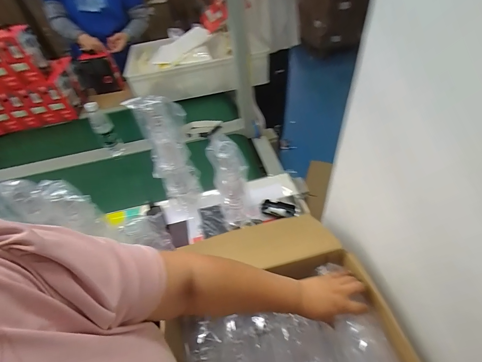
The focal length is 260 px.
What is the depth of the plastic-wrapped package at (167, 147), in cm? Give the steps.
Opposite edges: (149, 95), (197, 207)
Actual size ≈ 33.4 cm
Apparent size = √((197 − 149)² + (207 − 95)²) = 122 px
Depth = focal length × actual size ÷ apparent size = 260 × 33.4 ÷ 122 = 71.2 cm
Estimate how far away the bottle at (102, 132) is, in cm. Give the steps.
Opposite edges: (87, 102), (121, 155)
Actual size ≈ 25.1 cm
Apparent size = √((121 − 87)² + (155 − 102)²) = 63 px
Depth = focal length × actual size ÷ apparent size = 260 × 25.1 ÷ 63 = 103.6 cm
